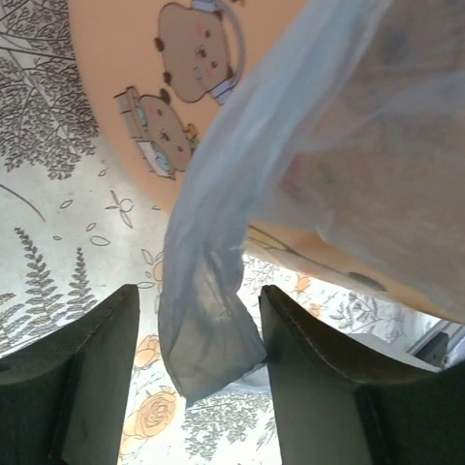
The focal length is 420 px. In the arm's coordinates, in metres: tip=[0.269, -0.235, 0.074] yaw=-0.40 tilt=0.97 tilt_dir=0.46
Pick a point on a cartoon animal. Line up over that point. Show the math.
Cartoon animal: at (192, 39)
Going straight down, the gripper lands at: (110, 257)
Gap right in the image ≈ -0.027 m, ignoring height (the point only appears right of the landing spot because of the viewpoint)
Gap up in the image ≈ 0.073 m
Image right, in the arm's axes = (cos(yaw), sin(yaw)) = (cos(-0.40), sin(-0.40)) = (0.921, -0.389)
Image up, in the arm's axes = (-sin(yaw), cos(yaw)) = (0.389, 0.921)
Move = gap right × image right + gap up × image up = -0.027 × (0.921, -0.389) + 0.073 × (0.389, 0.921) = (0.004, 0.078) m
Goal = tip + move = (0.269, -0.235) + (0.004, 0.078) = (0.273, -0.157) m
Length of the move = √(0.004² + 0.078²) = 0.078 m
Lined up before moving (within 0.02 m)? 0.078 ≥ 0.02, so no
